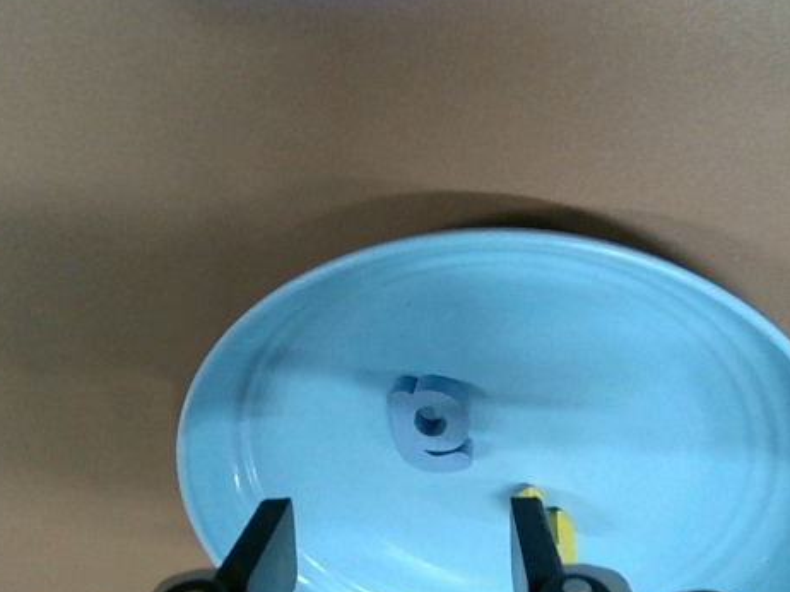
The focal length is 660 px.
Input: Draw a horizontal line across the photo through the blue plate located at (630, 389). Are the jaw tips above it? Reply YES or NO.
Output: NO
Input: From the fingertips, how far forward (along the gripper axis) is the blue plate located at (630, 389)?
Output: Approx. 1.2in
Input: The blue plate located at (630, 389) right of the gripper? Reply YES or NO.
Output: YES
